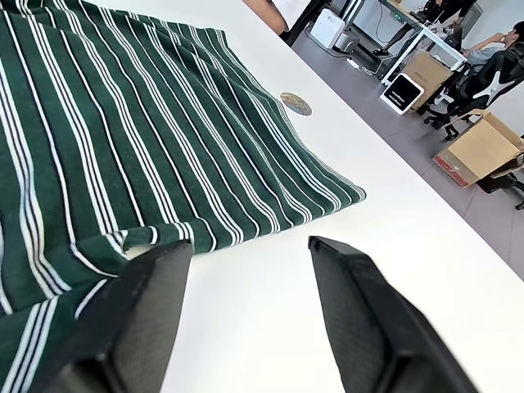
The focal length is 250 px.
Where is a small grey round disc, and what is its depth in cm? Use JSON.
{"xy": [296, 103], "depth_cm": 37.6}
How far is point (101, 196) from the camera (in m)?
0.157
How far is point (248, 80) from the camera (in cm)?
34.7
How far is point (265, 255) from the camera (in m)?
0.192
